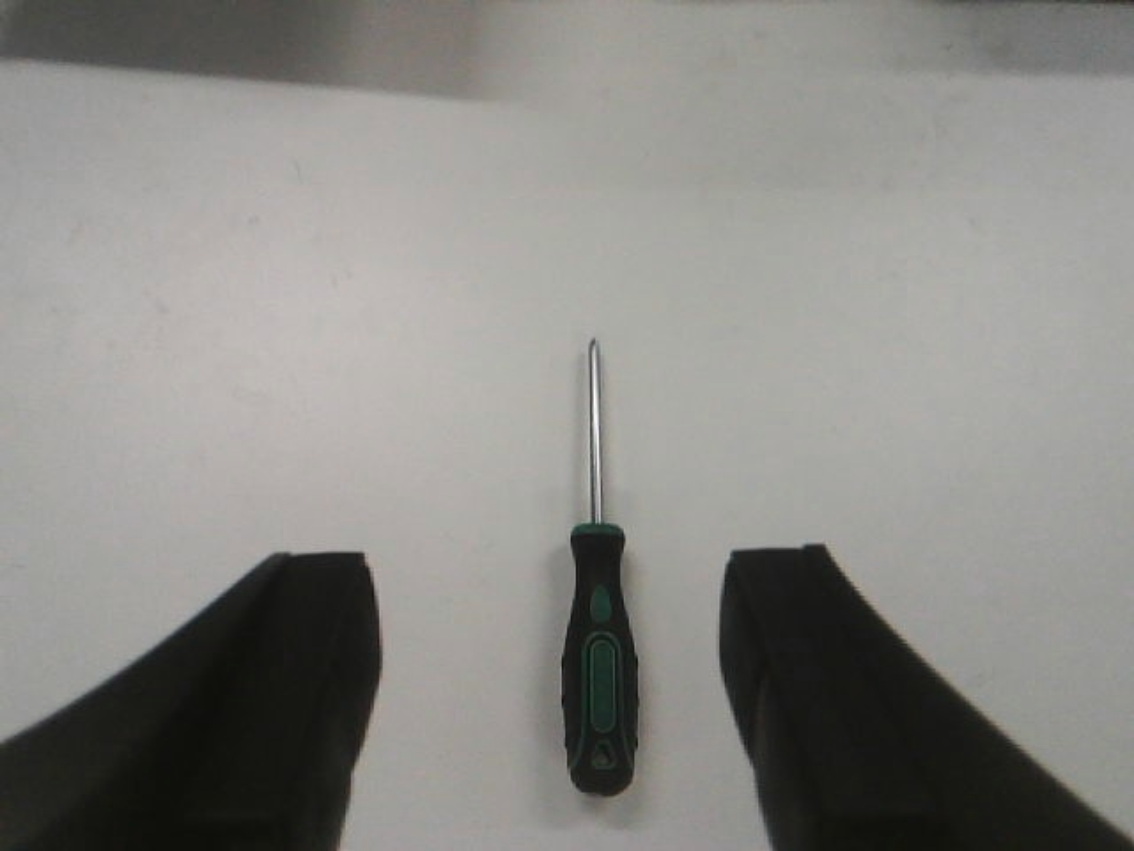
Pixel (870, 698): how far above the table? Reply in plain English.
Its height is 32.2 centimeters.
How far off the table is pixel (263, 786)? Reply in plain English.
Its height is 32.8 centimeters.
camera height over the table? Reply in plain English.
The camera is at 41.0 centimeters.
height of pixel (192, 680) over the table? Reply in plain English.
Its height is 32.4 centimeters.
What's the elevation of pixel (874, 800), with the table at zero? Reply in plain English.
Its height is 33.2 centimeters.
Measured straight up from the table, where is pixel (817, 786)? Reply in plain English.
Its height is 32.8 centimeters.
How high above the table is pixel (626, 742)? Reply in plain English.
It's 3.4 centimeters up.
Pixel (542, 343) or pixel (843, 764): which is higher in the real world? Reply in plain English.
It's pixel (843, 764).
